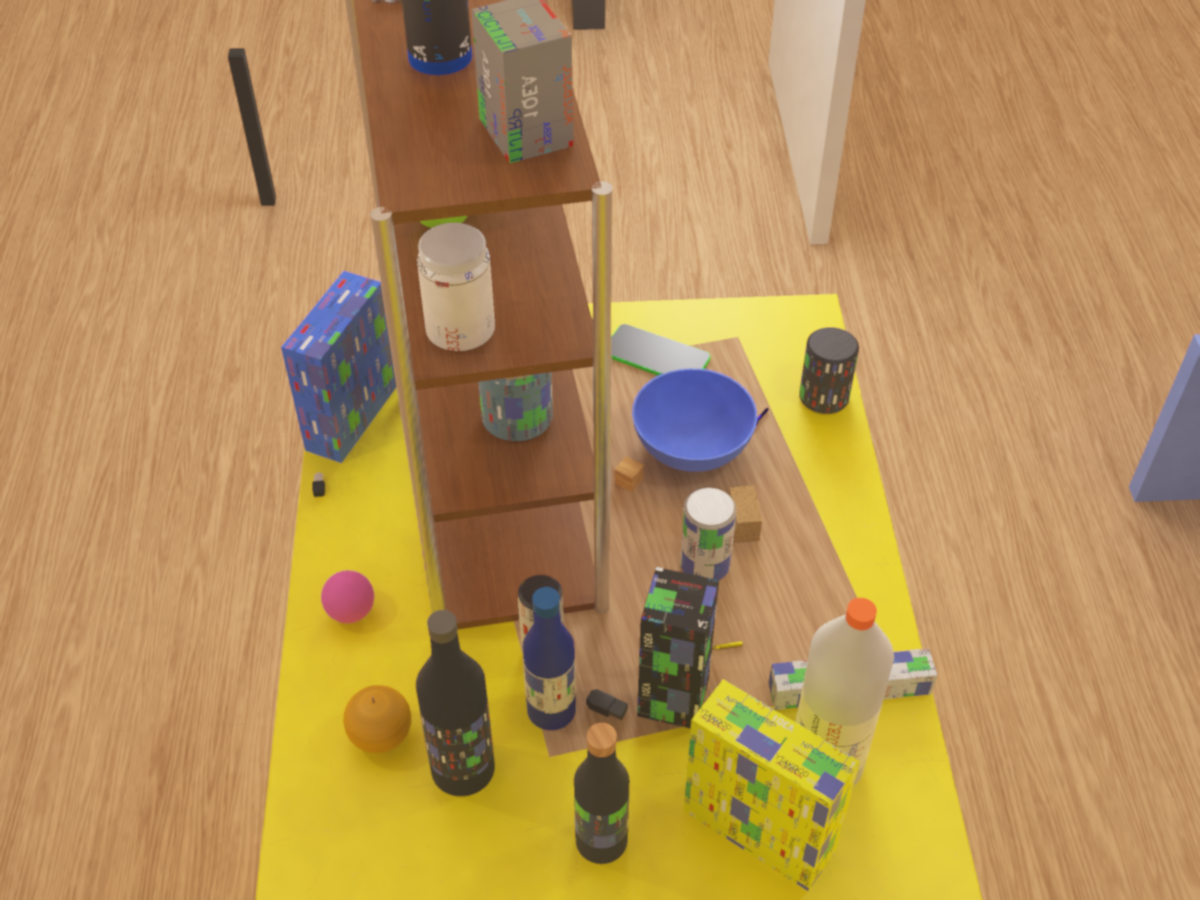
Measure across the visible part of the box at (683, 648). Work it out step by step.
Physical size: about 8.1 cm
Endpoints: (639, 644), (711, 651)
Apparent size = sqrt((711 - 639)^2 + (651 - 644)^2) = 72 px
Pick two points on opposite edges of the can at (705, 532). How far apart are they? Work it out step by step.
Physical size: about 6.4 cm
Endpoints: (682, 530), (733, 535)
Apparent size = sqrt((733 - 682)^2 + (535 - 530)^2) = 51 px
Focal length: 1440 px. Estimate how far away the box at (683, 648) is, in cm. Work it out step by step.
Depth = focal length * physical size / apparent size = 1440 * 8.1 / 72 = 162.0 cm
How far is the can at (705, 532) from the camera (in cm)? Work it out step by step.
Depth = focal length * physical size / apparent size = 1440 * 6.4 / 51 = 180.7 cm
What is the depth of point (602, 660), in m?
1.795
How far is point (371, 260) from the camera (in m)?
3.201
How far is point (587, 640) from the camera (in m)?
1.814
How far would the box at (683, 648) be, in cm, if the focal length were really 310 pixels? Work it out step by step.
Depth = focal length * physical size / apparent size = 310 * 8.1 / 72 = 34.9 cm
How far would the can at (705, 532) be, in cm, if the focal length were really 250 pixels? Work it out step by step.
Depth = focal length * physical size / apparent size = 250 * 6.4 / 51 = 31.4 cm
